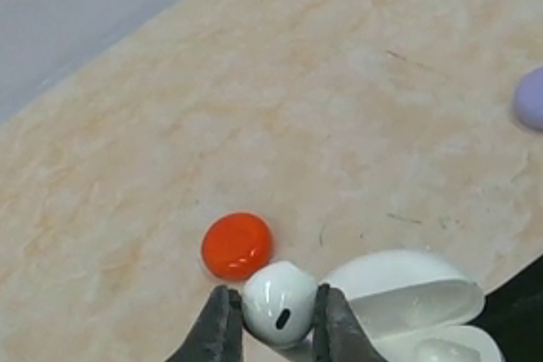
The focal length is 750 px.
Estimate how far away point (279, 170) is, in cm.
54.8
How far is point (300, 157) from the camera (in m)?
0.55
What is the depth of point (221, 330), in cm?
11.8
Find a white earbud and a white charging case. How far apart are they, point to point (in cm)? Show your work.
White earbud: at (279, 294), depth ≈ 13.8 cm
White charging case: at (414, 303), depth ≈ 17.8 cm
Offset in the image plane ≈ 3.3 cm
Depth offset = 17.8 - 13.8 = 4.0 cm
Straight-line distance = √(offset in the image plane² + depth offset²) = √(3.3² + 4.0²) = 5.2 cm
